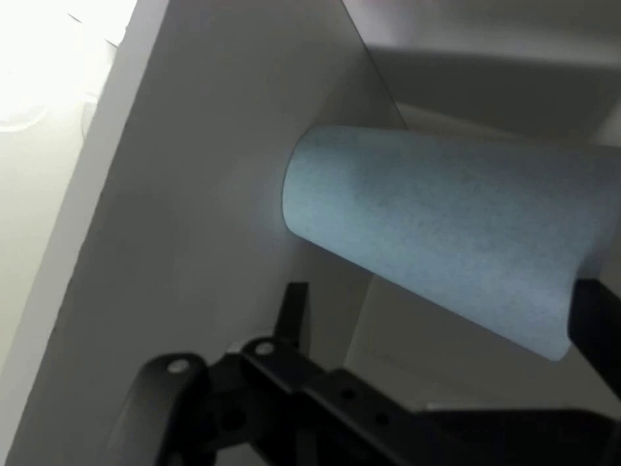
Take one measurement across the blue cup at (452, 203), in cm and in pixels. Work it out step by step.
Physical span ≈ 13.2 cm
Edges: (297, 143), (600, 260)
Span in the image = √((600 - 297)² + (260 - 143)²) = 325 px
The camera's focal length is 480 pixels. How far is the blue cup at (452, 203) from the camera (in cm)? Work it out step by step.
Depth = focal length · physical span / span in the image = 480 · 13.2 / 325 = 19.5 cm
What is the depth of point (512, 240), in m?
0.170
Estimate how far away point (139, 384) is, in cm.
10.1
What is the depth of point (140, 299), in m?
0.151
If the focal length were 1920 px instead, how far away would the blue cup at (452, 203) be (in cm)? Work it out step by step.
Depth = focal length · physical span / span in the image = 1920 · 13.2 / 325 = 78.0 cm
